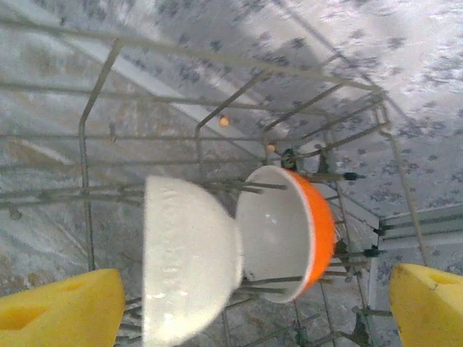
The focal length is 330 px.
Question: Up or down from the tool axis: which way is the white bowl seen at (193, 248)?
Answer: down

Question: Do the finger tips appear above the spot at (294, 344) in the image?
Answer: yes

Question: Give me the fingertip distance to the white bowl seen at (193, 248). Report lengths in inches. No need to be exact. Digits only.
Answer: 4

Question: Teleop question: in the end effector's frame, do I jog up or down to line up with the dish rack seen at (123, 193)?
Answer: down

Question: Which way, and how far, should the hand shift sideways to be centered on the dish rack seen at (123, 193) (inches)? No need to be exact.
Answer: left: 5

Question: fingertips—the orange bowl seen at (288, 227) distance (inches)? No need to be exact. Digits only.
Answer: 8

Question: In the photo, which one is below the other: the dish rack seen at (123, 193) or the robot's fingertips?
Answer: the robot's fingertips

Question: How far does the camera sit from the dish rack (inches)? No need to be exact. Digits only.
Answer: 12

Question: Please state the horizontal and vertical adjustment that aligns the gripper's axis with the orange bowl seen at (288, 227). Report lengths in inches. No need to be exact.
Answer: right: 1; down: 4

